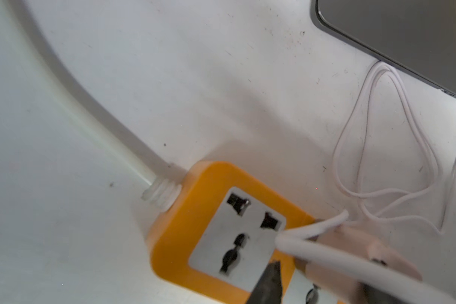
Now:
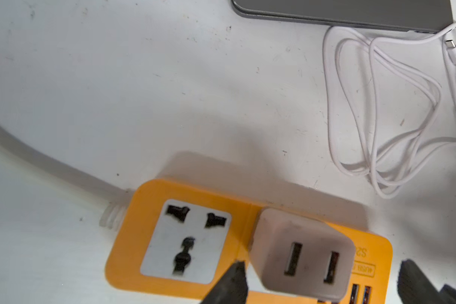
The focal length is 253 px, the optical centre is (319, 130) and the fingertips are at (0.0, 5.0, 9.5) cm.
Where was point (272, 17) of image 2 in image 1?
[341, 36]
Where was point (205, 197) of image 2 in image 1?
[267, 194]
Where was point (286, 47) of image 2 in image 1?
[344, 68]
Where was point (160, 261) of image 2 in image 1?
[210, 255]
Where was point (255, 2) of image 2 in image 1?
[334, 17]
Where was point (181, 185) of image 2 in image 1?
[249, 175]
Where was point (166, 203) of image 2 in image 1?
[230, 191]
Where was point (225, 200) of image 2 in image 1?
[284, 203]
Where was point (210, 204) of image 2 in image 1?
[270, 203]
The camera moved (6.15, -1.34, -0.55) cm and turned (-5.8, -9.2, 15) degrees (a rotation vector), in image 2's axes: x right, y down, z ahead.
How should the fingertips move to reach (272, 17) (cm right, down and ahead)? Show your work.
In image 1: (341, 36)
Lens distortion: small
Corrected for the turn = (341, 36) rotated by (5.8, 9.2, -15) degrees = (354, -5)
Parallax in x = 354 - 272 = 82 px
Pixels from centre = 354 - 319 = 35 px
Depth = (focal length · move right - pixels from centre · move ahead) / parallax = (253 · 6.15 - 35 · (-0.55)) / 82 = (1555.95 - (-19.25)) / 82 = 1575.2 / 82 = 19.2 cm
Right of the camera ≈ -3.6 cm
Down from the camera ≈ -8.1 cm
Offset = (right, down, depth) - fingertips = (-3.6, -8.1, 19.2) - (0.0, 5.0, 9.5) = (-3.6, -13.1, 9.7) cm
Between the fingers? no
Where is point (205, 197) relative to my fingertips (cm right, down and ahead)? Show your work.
In image 1: (267, 194)
Lens distortion: small
Corrected for the turn = (267, 194) rotated by (5.8, 9.2, -15) degrees = (323, 172)
Parallax in x = 323 - 205 = 118 px
Pixels from centre = 323 - 319 = 4 px
Depth = (focal length · move right - pixels from centre · move ahead) / parallax = (253 · 6.15 - 4 · (-0.55)) / 118 = (1555.95 - (-2.2)) / 118 = 1558.15 / 118 = 13.2 cm
Right of the camera ≈ -5.9 cm
Down from the camera ≈ 3.3 cm
Offset = (right, down, depth) - fingertips = (-5.9, 3.3, 13.2) - (0.0, 5.0, 9.5) = (-5.9, -1.7, 3.7) cm
Between the fingers? no
